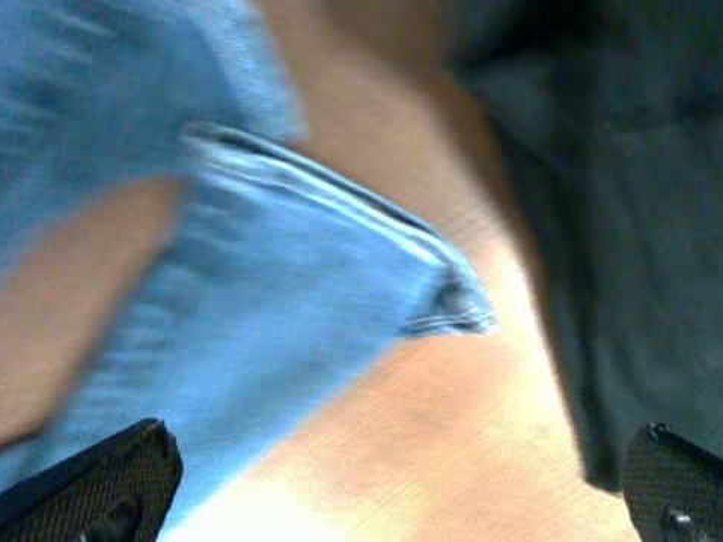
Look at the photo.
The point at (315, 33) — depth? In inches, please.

about 8.0 inches

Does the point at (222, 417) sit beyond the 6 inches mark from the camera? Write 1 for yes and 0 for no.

1

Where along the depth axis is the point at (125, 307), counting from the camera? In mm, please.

about 233 millimeters

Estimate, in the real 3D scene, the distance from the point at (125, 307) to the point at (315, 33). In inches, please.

about 5.8 inches

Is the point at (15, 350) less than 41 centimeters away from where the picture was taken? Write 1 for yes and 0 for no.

1

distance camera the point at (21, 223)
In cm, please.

about 22.1 centimeters

